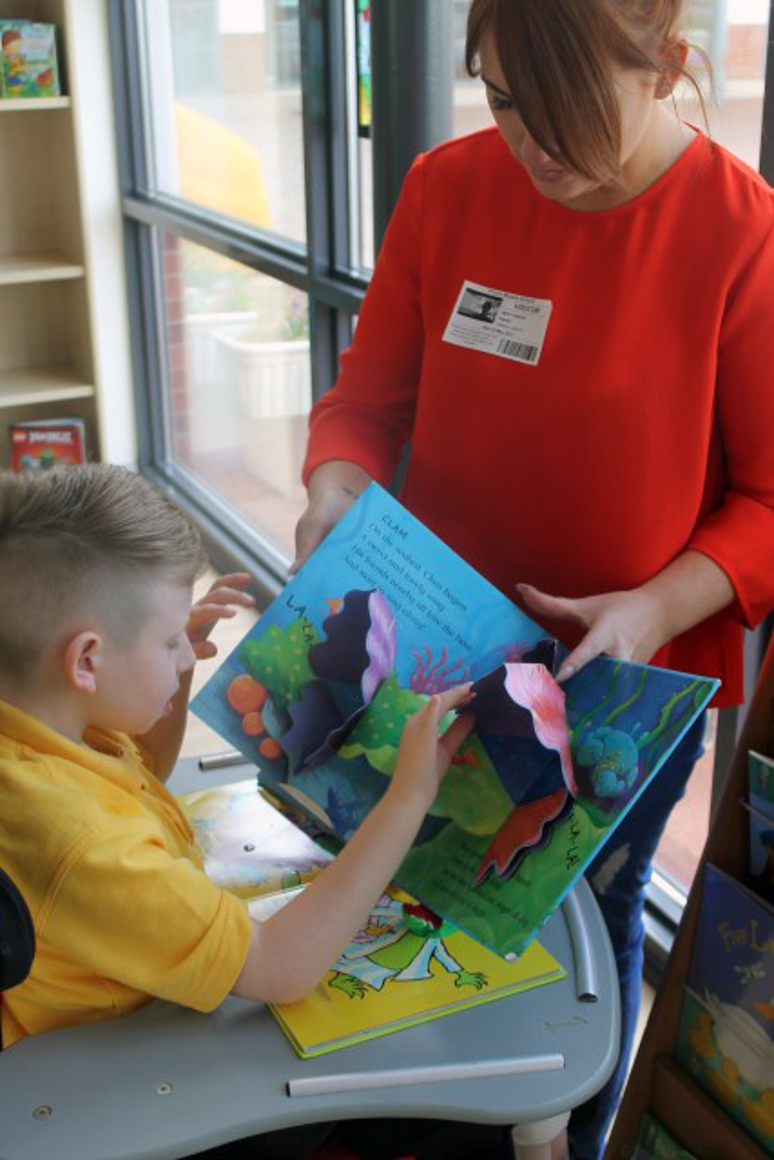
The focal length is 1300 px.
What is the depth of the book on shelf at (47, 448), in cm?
416.8
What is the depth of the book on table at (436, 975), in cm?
117.3
